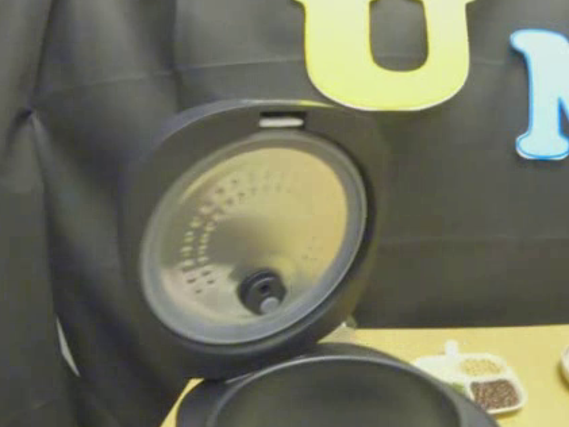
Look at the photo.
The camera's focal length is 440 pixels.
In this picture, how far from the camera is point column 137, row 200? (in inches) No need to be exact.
around 11 in
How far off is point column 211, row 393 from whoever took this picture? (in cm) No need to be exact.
around 38 cm
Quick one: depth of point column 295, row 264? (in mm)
around 417 mm
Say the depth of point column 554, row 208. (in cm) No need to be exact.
around 72 cm
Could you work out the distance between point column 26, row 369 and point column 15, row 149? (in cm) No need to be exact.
around 46 cm
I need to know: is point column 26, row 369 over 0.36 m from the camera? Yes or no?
yes
